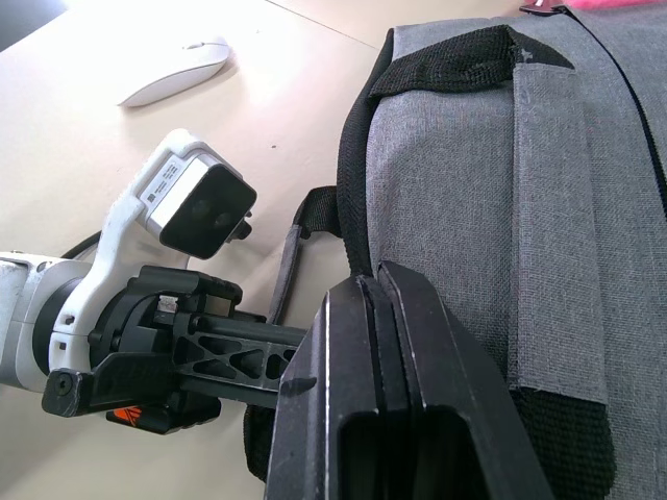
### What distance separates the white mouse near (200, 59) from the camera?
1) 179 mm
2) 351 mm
2

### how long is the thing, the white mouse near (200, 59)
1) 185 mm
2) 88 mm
2

